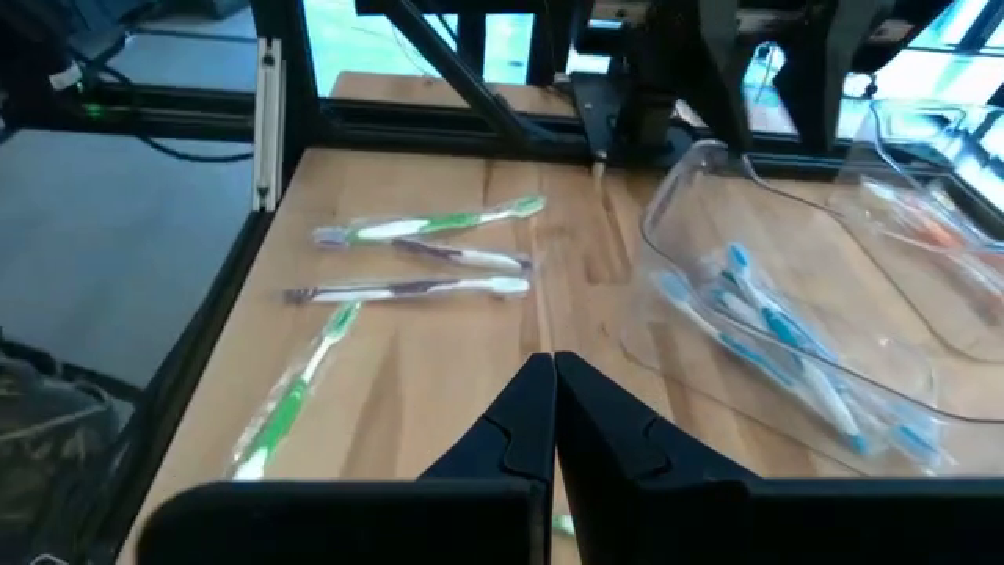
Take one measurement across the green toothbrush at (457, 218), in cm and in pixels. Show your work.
True size ≈ 20.9 cm
Opposite edges: (316, 240), (545, 205)
Apparent size = √((545 - 316)² + (240 - 205)²) = 232 px
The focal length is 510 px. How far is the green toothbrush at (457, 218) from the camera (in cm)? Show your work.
Distance from the camera = focal length × true size / apparent size = 510 × 20.9 / 232 = 45.9 cm
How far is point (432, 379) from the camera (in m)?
0.343
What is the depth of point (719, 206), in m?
0.521
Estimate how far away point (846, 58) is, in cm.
23.9
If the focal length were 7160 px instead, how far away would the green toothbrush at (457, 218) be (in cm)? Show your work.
Distance from the camera = focal length × true size / apparent size = 7160 × 20.9 / 232 = 645.0 cm
